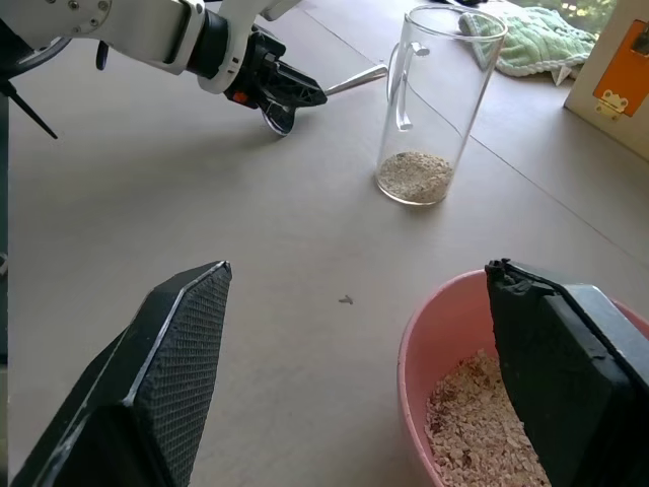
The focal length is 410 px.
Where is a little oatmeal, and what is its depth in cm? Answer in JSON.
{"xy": [415, 176], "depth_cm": 29.1}
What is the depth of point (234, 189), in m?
0.315
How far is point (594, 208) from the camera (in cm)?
32.1
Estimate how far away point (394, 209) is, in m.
0.312
